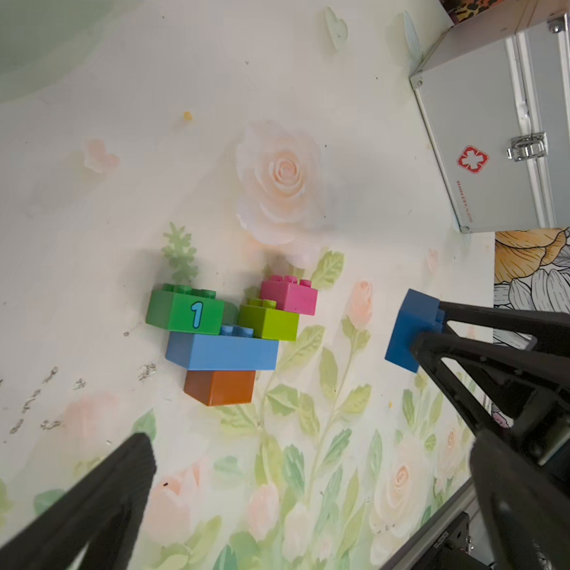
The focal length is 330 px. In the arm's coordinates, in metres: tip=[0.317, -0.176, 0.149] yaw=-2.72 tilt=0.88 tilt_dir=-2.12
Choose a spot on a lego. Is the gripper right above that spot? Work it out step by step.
Lego: at (220, 350)
Spot straight below the gripper: (141, 351)
Error right in the picture ≈ 0.034 m
Error up in the picture ≈ 0.001 m
Picture right, in the arm's axes = (cos(yaw), sin(yaw)) = (cos(-2.72), sin(-2.72)) = (-0.912, -0.409)
Picture up, in the arm's axes = (-sin(yaw), cos(yaw)) = (0.409, -0.912)
Move = error right × picture right + error up × picture up = 0.034 × (-0.912, -0.409) + 0.001 × (0.409, -0.912) = (-0.031, -0.015) m
New position = tip + move = (0.317, -0.176) + (-0.031, -0.015) = (0.286, -0.191) m
Length of the move = √((-0.031)² + (-0.015)²) = 0.034 m
Lined up (within 0.02 m)? 0.034 ≥ 0.02, so no
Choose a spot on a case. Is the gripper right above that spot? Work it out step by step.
Case: at (481, 106)
Spot straight below the gripper: (141, 351)
Error right in the picture ≈ 0.371 m
Error up in the picture ≈ 0.227 m
Picture right, in the arm's axes = (cos(yaw), sin(yaw)) = (cos(-2.72), sin(-2.72)) = (-0.912, -0.409)
Picture up, in the arm's axes = (-sin(yaw), cos(yaw)) = (0.409, -0.912)
Move = error right × picture right + error up × picture up = 0.371 × (-0.912, -0.409) + 0.227 × (0.409, -0.912) = (-0.246, -0.359) m
New position = tip + move = (0.317, -0.176) + (-0.246, -0.359) = (0.071, -0.535) m
Length of the move = √((-0.246)² + (-0.359)²) = 0.435 m
Lined up (within 0.02 m)? 0.435 ≥ 0.02, so no
